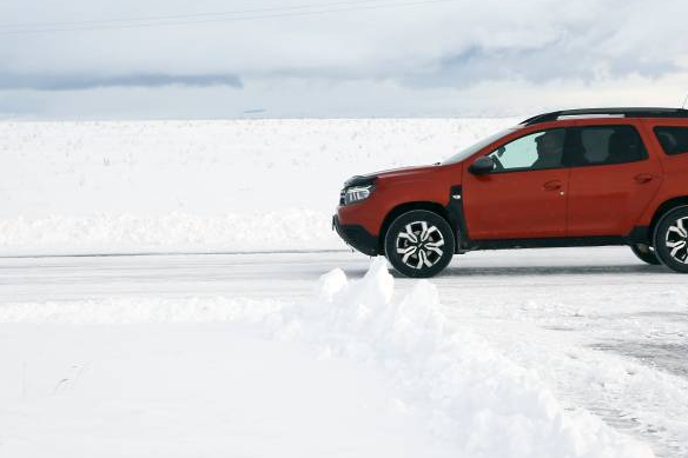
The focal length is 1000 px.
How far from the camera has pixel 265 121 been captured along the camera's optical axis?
201 ft

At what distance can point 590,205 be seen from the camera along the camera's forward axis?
11466 mm

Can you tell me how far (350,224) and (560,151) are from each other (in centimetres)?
262

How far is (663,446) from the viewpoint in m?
4.79

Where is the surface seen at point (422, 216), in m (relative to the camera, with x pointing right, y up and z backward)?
(0.92, 0.15, -11.64)

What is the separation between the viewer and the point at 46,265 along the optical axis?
13854 mm

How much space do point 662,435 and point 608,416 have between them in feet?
1.29

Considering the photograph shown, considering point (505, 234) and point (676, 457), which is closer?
point (676, 457)

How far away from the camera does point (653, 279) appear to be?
11.0 meters

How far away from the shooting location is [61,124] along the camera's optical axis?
200ft

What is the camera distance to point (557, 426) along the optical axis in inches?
168

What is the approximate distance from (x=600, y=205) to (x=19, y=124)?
54.7 m

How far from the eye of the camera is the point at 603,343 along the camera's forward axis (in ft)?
24.3

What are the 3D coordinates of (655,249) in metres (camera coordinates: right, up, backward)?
(3.67, -0.24, -11.54)

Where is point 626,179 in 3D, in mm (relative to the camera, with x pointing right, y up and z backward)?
(3300, 579, -11476)

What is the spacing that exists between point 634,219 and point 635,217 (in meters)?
0.03

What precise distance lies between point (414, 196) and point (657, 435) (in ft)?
22.3

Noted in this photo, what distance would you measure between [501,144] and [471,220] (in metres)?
0.97

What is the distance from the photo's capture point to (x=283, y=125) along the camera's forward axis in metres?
57.1
